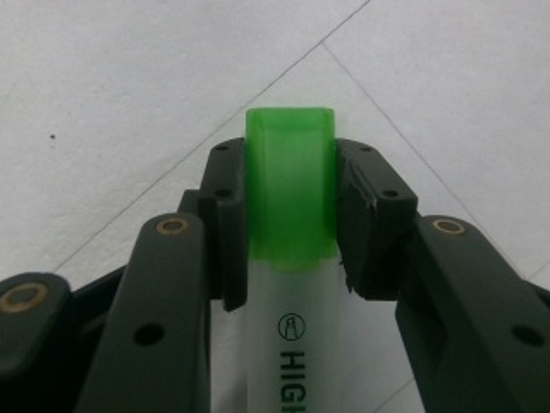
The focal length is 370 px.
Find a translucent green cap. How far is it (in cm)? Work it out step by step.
Position in the image: (291, 140)
Opposite edges: (289, 108), (292, 268)
Size in the image = √((292 - 289)² + (268 - 108)²) = 160 px
Actual size ≈ 4.1 cm
Depth = focal length × actual size / size in the image = 370 × 4.1 / 160 = 9.5 cm
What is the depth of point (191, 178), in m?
0.11
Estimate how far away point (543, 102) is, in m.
0.11
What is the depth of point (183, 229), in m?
0.08
